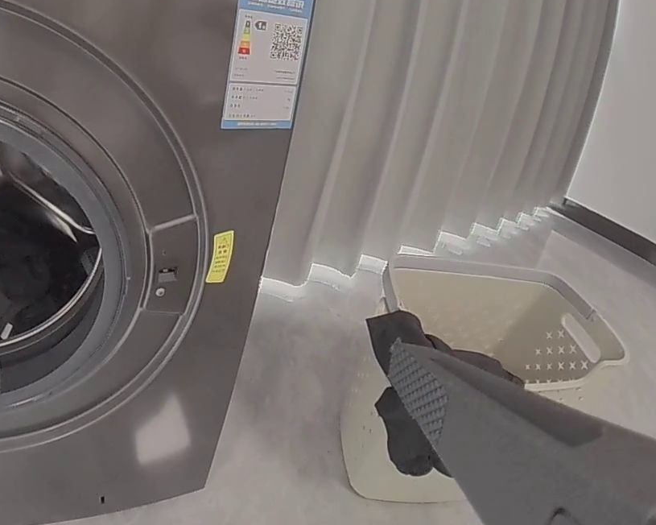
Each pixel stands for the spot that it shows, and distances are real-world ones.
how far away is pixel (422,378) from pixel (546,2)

Straight line: 167.2cm.

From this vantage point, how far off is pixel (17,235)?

46.9cm.

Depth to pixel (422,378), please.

It's 10.8cm away.

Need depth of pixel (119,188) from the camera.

Roughly 28.2cm from the viewpoint.

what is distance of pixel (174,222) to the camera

32.5cm.

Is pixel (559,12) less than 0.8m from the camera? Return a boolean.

false

